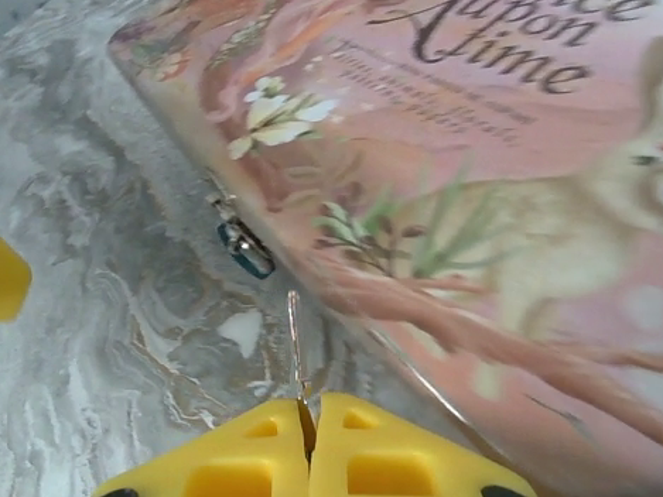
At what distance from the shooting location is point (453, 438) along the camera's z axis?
9.3 centimetres

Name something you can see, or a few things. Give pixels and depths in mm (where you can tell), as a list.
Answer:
- key [294,338]
- blue padlock [245,249]
- pink box [526,133]: 121 mm

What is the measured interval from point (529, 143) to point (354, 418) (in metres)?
0.07

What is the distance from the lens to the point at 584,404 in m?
0.09

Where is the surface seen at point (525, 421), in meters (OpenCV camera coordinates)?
(0.030, 0.026, 0.088)

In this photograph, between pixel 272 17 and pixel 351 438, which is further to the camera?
pixel 272 17

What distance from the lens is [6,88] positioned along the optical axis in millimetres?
468

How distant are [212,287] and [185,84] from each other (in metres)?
0.09

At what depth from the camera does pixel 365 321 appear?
0.11 m

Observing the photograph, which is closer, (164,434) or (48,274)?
(164,434)

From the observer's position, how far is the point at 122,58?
0.701 feet

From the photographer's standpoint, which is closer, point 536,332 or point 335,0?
point 536,332

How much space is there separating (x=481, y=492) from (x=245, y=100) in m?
0.13

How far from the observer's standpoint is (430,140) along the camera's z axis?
0.13 metres

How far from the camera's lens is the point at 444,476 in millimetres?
67

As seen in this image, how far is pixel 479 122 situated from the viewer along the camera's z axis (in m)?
0.13

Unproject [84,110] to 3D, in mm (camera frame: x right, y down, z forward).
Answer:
(-181, -100, 388)

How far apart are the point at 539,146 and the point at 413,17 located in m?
0.07
